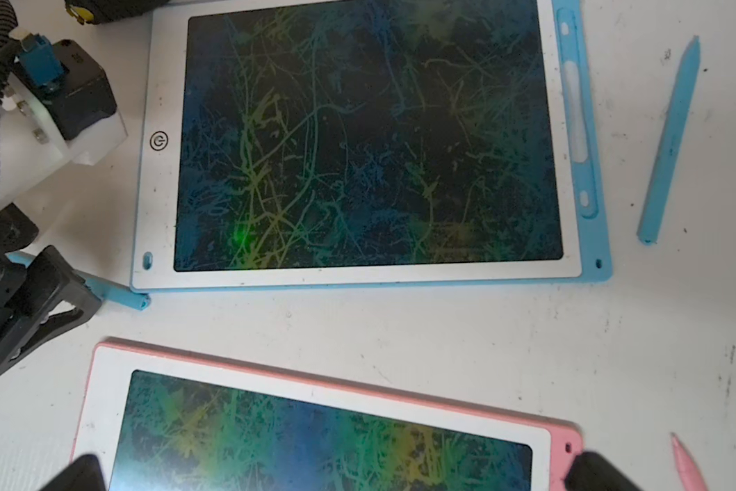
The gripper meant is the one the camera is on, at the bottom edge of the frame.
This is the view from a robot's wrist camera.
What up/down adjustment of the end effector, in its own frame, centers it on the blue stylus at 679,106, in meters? 0.024 up
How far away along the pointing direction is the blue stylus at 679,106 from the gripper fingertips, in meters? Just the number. 0.204
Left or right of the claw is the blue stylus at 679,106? right
